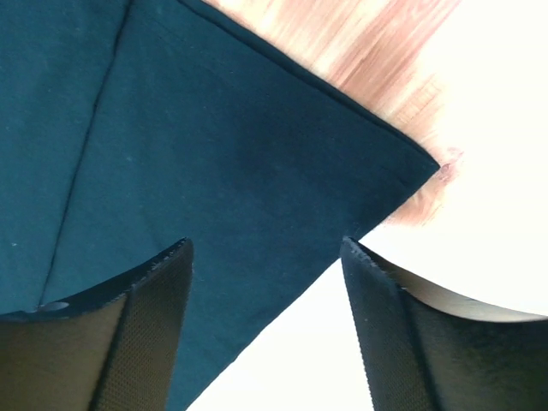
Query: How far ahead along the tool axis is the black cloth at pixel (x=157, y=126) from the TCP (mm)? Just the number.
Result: 61
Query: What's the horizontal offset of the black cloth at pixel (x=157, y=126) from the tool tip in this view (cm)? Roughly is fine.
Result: left: 6
